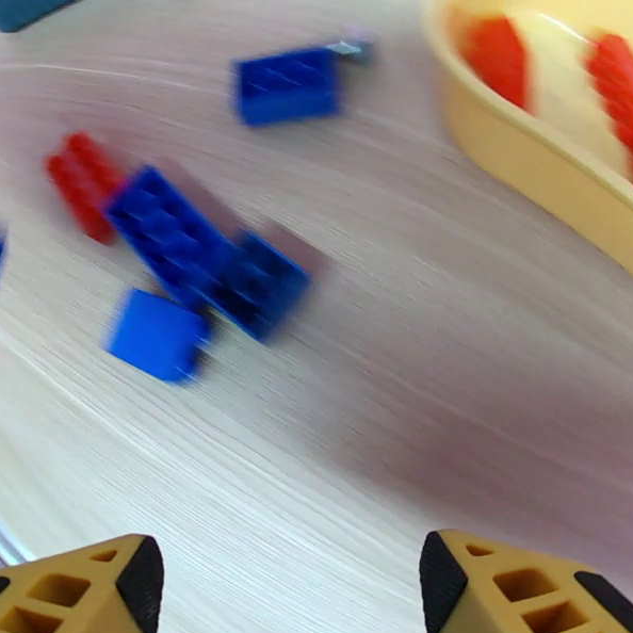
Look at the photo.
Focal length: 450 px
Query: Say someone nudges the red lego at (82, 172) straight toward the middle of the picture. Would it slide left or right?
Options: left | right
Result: right
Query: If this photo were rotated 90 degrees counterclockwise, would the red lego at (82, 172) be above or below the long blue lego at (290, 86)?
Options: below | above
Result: below
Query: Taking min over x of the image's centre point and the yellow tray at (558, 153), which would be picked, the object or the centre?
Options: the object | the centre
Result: the centre
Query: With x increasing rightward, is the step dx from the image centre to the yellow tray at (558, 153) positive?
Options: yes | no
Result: yes
